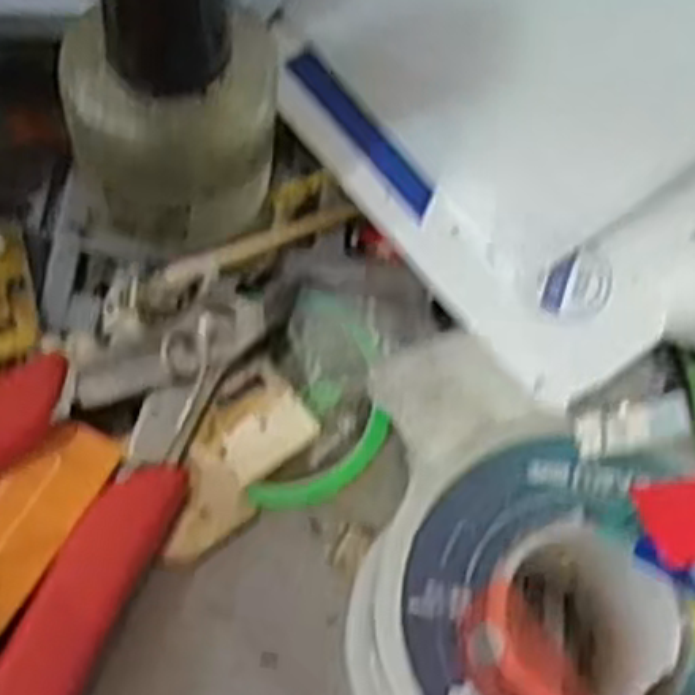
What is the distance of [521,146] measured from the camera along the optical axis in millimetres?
189

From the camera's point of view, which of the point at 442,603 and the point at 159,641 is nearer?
the point at 442,603

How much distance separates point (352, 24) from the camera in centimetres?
19.3

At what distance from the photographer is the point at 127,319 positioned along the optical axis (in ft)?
0.63

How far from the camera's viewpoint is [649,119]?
0.19 metres

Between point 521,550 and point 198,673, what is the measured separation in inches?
2.13

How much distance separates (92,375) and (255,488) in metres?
0.03

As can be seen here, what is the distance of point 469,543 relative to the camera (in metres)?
0.15

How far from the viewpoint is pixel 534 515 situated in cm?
15.4

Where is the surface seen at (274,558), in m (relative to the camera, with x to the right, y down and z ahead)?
(-0.012, 0.033, 0.181)

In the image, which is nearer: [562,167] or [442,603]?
[442,603]

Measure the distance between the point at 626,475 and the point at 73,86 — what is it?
9.7cm

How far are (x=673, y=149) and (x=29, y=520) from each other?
120mm

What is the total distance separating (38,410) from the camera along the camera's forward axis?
0.567 feet

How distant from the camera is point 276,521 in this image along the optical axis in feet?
0.60

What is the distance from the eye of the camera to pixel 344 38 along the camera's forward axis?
0.630ft

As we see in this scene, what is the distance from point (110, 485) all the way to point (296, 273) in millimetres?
49

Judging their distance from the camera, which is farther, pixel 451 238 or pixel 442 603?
pixel 451 238

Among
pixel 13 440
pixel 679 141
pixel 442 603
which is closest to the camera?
pixel 442 603

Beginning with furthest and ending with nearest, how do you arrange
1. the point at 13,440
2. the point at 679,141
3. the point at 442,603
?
the point at 679,141, the point at 13,440, the point at 442,603

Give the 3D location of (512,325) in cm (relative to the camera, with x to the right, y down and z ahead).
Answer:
(2.6, -0.4, 18.0)

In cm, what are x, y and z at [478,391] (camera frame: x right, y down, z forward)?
(2.0, 0.7, 17.9)

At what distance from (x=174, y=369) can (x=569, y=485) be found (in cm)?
6.5
